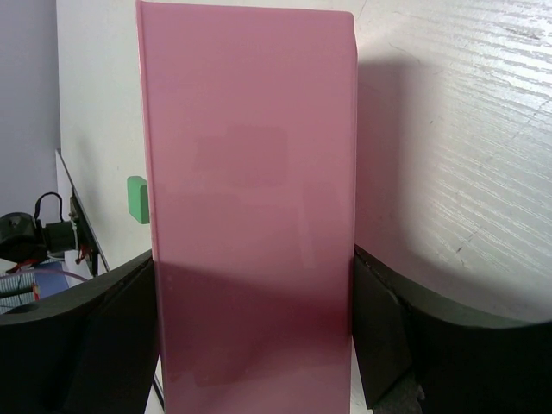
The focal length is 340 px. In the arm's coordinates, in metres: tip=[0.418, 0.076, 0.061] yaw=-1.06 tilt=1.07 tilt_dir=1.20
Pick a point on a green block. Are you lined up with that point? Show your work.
Green block: pixel (137, 199)
Spot straight below the gripper: (334, 235)
Gap right in the image ≈ -0.133 m
Gap up in the image ≈ 0.010 m
Image right, in the arm's axes = (cos(yaw), sin(yaw)) = (cos(-1.06), sin(-1.06)) = (0.489, -0.872)
Image up, in the arm's axes = (-sin(yaw), cos(yaw)) = (0.872, 0.489)
Move = gap right * image right + gap up * image up = -0.133 * (0.489, -0.872) + 0.010 * (0.872, 0.489) = (-0.056, 0.121) m
New position = tip + move = (0.418, 0.076) + (-0.056, 0.121) = (0.362, 0.197) m
Length of the move = sqrt((-0.056)^2 + 0.121^2) = 0.133 m
Lined up (within 0.02 m)? 0.133 >= 0.02, so no
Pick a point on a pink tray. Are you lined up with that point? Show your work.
Pink tray: pixel (250, 172)
Spot straight below the gripper: (334, 235)
Gap right in the image ≈ 0.028 m, ignoring height (the point only appears left of the landing spot because of the viewpoint)
Gap up in the image ≈ 0.034 m
Image right, in the arm's axes = (cos(yaw), sin(yaw)) = (cos(-1.06), sin(-1.06)) = (0.489, -0.872)
Image up, in the arm's axes = (-sin(yaw), cos(yaw)) = (0.872, 0.489)
Move = gap right * image right + gap up * image up = 0.028 * (0.489, -0.872) + 0.034 * (0.872, 0.489) = (0.043, -0.008) m
New position = tip + move = (0.418, 0.076) + (0.043, -0.008) = (0.461, 0.068) m
Length of the move = sqrt(0.043^2 + (-0.008)^2) = 0.044 m
Lined up (within 0.02 m)? 0.044 >= 0.02, so no
